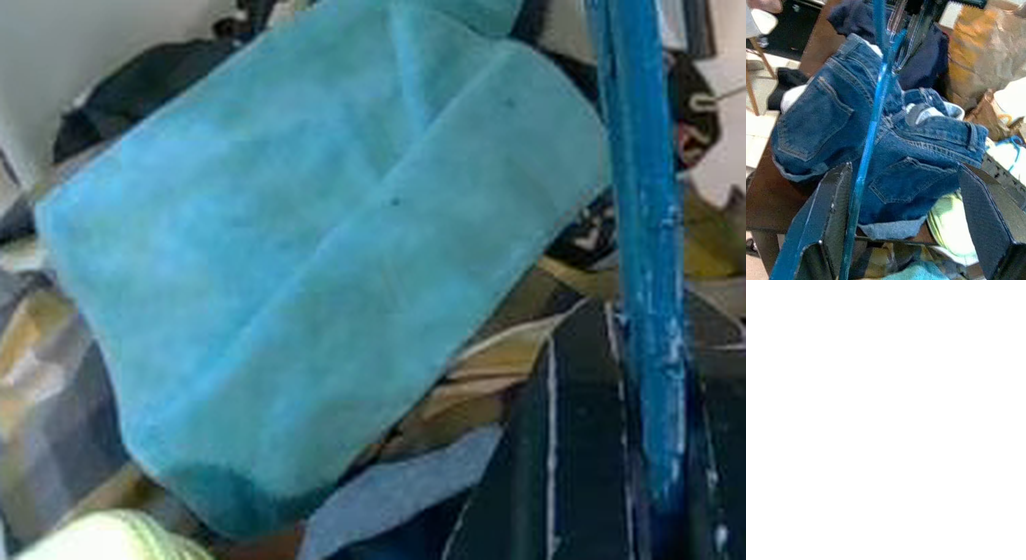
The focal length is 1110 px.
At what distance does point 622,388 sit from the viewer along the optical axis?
3.24 inches

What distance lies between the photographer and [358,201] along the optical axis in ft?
1.656

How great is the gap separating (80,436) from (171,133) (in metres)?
0.147

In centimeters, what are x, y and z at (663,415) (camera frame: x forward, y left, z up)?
(7.9, -2.1, -1.0)

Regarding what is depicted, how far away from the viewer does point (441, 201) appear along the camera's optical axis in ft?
1.607

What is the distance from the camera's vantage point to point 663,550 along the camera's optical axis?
0.078 metres

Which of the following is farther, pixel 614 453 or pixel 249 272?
pixel 249 272

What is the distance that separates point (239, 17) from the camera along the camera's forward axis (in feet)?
1.938

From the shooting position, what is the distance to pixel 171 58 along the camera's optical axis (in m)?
0.627

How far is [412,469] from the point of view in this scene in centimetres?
37.7

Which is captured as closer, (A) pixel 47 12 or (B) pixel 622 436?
(B) pixel 622 436

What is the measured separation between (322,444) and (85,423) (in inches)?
5.01

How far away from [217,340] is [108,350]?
2.04 inches

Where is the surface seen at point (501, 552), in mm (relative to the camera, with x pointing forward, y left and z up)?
(73, -8, -18)

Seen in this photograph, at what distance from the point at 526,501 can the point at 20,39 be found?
58.9 centimetres

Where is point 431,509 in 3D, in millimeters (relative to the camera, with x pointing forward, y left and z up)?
(358, -19, -72)

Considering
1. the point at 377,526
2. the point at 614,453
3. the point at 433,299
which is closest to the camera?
the point at 614,453

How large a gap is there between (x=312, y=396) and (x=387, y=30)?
0.192 metres

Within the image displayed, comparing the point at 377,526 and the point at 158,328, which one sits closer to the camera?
the point at 377,526

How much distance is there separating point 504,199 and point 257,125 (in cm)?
12.9

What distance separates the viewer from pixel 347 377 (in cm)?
47.3

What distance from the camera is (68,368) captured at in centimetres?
54.6

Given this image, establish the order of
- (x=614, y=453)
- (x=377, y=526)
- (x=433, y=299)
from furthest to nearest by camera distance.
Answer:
(x=433, y=299) → (x=377, y=526) → (x=614, y=453)
